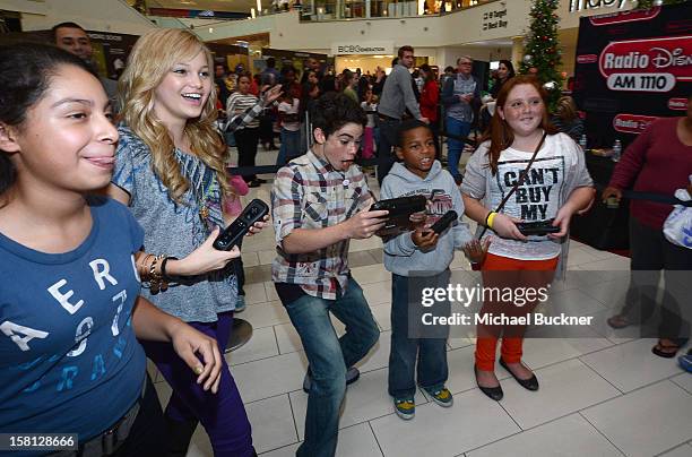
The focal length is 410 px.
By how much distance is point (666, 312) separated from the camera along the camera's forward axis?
105 inches

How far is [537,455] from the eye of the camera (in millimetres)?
1855

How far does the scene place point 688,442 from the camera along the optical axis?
75.2 inches

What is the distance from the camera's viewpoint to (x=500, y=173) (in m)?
1.94

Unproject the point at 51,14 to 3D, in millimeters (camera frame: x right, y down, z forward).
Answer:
(-7634, -5553, 10602)

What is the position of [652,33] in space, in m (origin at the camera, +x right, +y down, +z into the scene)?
(2.98, -1.90, 3.98)

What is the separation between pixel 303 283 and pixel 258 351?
1.27 m

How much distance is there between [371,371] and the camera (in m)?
2.46

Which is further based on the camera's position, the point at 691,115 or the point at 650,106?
the point at 650,106

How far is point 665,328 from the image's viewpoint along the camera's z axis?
2609mm

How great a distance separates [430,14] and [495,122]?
58.7ft

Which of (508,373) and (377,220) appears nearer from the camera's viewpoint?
(377,220)

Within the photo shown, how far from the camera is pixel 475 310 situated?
10.1 ft

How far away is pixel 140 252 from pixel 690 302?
302cm

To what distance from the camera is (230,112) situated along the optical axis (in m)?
5.10

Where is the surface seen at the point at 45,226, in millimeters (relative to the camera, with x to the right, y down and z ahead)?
(-625, -4, 852)

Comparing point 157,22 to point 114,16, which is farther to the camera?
point 157,22

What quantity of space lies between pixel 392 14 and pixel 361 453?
63.6 feet

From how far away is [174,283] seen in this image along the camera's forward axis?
1268mm

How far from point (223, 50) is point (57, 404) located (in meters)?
12.6

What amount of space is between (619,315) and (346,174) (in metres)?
2.39

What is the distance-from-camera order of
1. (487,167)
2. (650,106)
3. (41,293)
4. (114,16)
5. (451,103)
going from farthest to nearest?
(114,16)
(451,103)
(650,106)
(487,167)
(41,293)

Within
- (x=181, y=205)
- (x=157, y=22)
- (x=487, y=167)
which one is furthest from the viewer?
(x=157, y=22)
